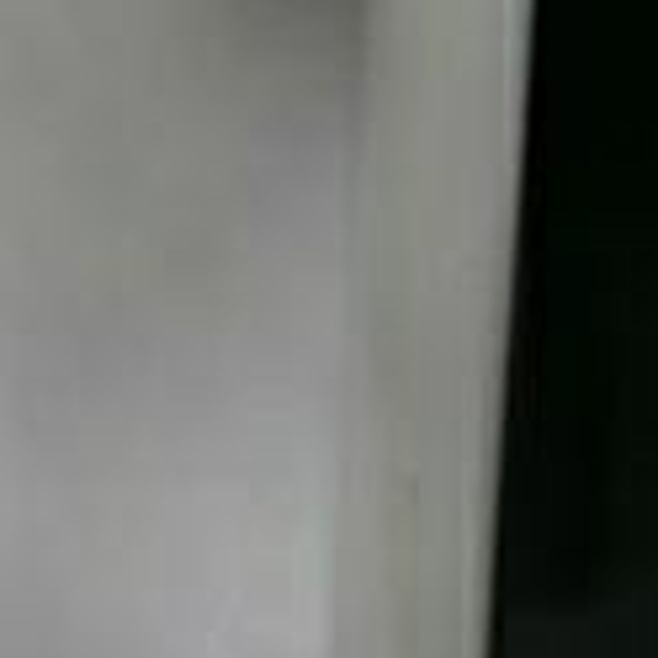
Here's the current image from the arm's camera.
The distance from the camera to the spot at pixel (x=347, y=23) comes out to 0.085 meters.
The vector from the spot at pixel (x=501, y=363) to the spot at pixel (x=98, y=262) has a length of 0.041 meters.
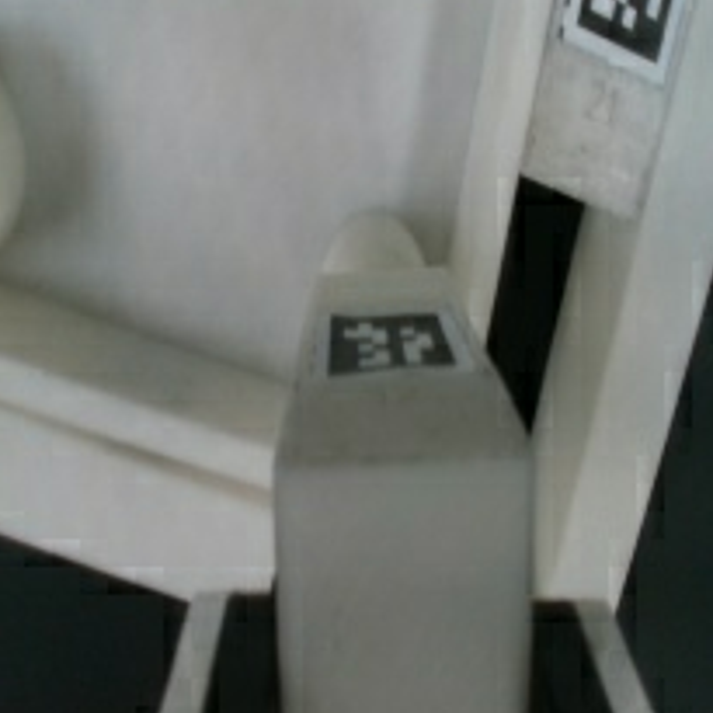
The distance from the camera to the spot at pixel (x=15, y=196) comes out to 0.150 meters.
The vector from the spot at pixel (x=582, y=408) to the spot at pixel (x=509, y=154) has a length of 0.047 meters.
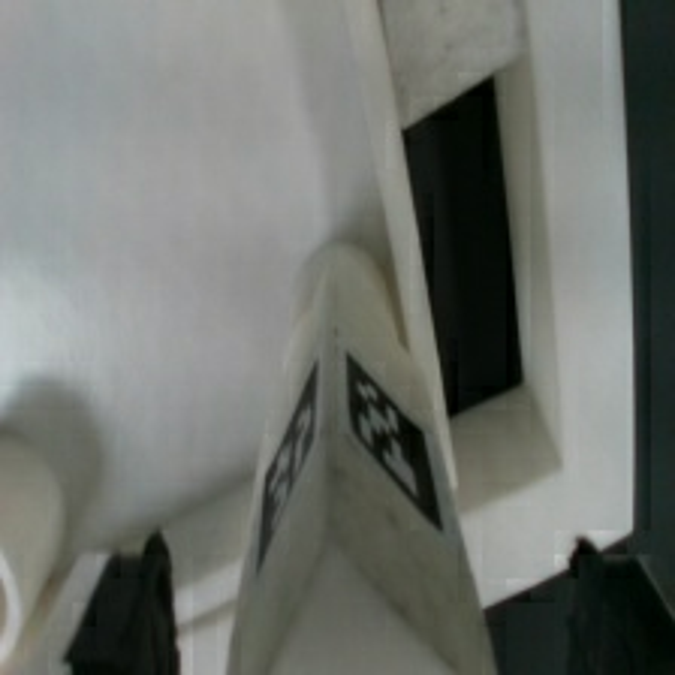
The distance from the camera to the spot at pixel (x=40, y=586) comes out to 0.152 meters.
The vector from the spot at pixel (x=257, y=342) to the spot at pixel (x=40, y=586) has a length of 0.082 meters.
